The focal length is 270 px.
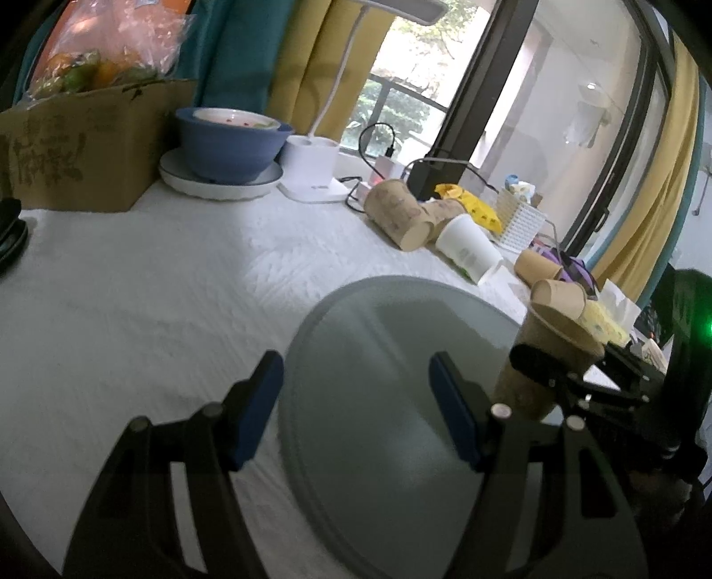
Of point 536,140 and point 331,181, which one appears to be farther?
point 536,140

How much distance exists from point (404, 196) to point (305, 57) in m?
0.25

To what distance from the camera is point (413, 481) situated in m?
0.12

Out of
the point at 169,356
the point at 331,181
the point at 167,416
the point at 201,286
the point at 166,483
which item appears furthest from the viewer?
the point at 331,181

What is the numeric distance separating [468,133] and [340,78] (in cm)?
34.7

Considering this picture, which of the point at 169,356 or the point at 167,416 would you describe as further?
the point at 169,356

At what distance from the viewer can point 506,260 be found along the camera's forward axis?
1.567ft

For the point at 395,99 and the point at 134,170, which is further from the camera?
the point at 395,99

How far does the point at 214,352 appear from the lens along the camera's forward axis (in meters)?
0.15

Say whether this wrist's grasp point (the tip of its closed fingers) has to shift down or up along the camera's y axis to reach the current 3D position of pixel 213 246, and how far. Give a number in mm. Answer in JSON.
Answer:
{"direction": "up", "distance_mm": 71}

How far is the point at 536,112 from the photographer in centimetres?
156.9

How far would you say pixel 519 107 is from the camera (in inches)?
62.06

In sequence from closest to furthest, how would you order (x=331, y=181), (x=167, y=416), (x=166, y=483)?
(x=166, y=483) → (x=167, y=416) → (x=331, y=181)

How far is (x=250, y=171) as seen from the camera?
0.971 feet

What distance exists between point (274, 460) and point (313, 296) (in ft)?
0.43

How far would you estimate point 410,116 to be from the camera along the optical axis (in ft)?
6.03

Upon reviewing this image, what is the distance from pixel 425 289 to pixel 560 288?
231mm

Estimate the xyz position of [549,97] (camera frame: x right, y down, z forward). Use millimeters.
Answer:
(1689, -1643, 1450)

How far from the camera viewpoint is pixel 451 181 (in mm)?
568

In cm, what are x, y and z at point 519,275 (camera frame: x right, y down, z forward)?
(30.2, -2.1, 43.1)

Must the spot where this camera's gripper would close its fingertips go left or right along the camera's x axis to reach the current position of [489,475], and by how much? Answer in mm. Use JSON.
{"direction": "right", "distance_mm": 35}

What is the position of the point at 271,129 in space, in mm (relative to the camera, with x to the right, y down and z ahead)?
(-91, -174, 256)

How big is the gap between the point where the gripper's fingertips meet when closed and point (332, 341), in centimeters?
5.8

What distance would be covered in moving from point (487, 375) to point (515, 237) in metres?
0.42

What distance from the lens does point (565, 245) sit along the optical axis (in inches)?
36.49

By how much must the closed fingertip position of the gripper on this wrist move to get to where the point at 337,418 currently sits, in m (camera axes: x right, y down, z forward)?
(-0.009, 0.040, 0.013)

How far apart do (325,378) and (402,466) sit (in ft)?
0.24
